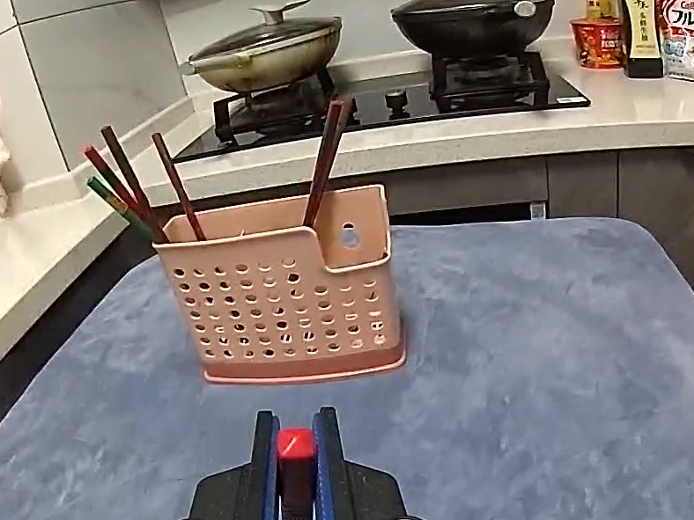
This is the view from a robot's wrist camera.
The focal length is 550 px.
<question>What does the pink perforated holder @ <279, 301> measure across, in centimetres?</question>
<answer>Something like 17.6 centimetres.</answer>
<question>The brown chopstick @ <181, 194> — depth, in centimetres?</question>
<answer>46.6 centimetres, roughly.</answer>
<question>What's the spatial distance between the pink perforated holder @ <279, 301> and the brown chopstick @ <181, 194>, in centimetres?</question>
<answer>Best guess: 13.2 centimetres.</answer>
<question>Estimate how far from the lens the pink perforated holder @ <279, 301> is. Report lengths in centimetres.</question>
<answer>About 43.3 centimetres.</answer>
